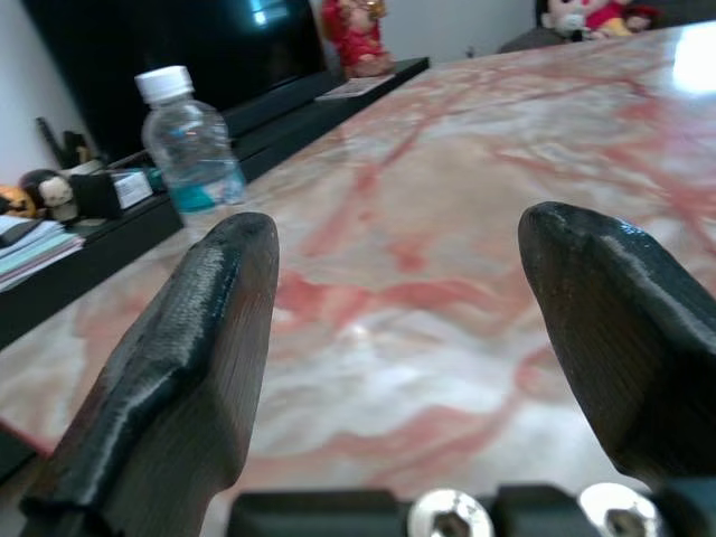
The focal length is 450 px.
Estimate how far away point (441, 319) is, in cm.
23.2
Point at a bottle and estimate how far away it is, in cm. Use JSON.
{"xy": [185, 134], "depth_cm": 30.0}
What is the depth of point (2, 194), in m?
1.037
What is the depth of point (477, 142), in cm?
43.6
